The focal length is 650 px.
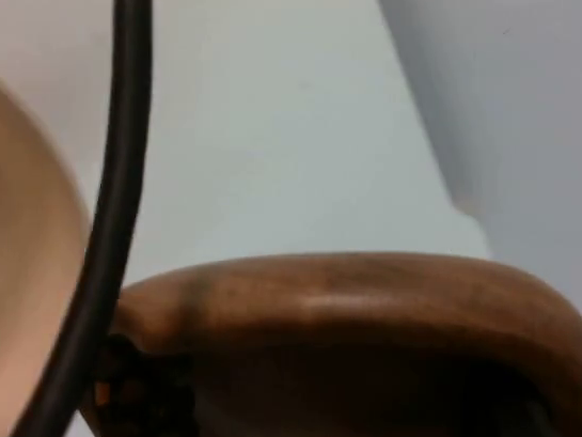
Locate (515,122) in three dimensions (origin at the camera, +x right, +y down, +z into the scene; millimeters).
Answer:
(177, -76, 516)

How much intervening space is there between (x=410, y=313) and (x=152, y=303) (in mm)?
43

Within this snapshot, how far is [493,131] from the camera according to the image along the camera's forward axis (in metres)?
0.536

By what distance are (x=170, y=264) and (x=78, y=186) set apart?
7.1cm

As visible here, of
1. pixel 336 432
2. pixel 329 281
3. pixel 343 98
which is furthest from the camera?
pixel 343 98

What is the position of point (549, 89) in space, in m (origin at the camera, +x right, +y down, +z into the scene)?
(0.188, -0.094, 0.479)

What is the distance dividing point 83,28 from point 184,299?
0.864 ft

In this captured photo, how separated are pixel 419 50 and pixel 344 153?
12.8 centimetres

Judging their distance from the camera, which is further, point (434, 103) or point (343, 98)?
point (434, 103)

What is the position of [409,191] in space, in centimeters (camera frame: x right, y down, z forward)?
(9.7, -2.2, 53.0)

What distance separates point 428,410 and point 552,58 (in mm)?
402

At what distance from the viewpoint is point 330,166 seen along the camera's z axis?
46.3 centimetres

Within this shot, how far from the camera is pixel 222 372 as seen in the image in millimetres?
127

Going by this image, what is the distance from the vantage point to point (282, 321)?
0.105 metres

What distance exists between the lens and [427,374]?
0.119 m

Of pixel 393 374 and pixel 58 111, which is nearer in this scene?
pixel 393 374

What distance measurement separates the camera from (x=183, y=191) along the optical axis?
37.7cm

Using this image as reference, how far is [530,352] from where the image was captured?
10.1 cm

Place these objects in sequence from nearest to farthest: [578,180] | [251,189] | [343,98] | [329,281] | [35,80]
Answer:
[329,281] < [35,80] < [251,189] < [343,98] < [578,180]

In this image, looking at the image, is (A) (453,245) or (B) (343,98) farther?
(A) (453,245)

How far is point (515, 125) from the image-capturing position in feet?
1.700

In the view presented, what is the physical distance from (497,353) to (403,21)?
1.533ft

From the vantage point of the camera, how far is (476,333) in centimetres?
10.1
